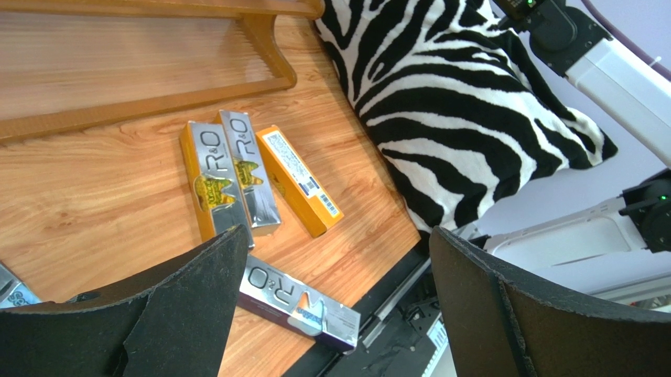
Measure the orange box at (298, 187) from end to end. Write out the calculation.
Physical span ≈ 18.3 cm
Endpoints: (257, 132), (329, 227)
Apparent span = √((329 − 257)² + (227 − 132)²) = 119 px
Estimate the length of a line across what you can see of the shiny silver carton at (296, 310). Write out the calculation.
Physical span ≈ 5.8 cm
Endpoints: (288, 328), (309, 286)
Apparent span = √((309 − 288)² + (328 − 286)²) = 47 px
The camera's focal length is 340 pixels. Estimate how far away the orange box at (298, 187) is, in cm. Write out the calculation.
Distance from the camera = focal length × physical span / apparent span = 340 × 18.3 / 119 = 52.3 cm
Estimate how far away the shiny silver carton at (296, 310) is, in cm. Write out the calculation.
Distance from the camera = focal length × physical span / apparent span = 340 × 5.8 / 47 = 42.0 cm
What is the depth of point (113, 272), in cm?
35.4
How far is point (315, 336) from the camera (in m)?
0.438
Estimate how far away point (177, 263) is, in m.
0.099
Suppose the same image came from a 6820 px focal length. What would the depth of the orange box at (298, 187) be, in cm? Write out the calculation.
Distance from the camera = focal length × physical span / apparent span = 6820 × 18.3 / 119 = 1048.8 cm
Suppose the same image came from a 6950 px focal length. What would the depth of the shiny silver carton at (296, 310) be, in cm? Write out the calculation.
Distance from the camera = focal length × physical span / apparent span = 6950 × 5.8 / 47 = 857.7 cm
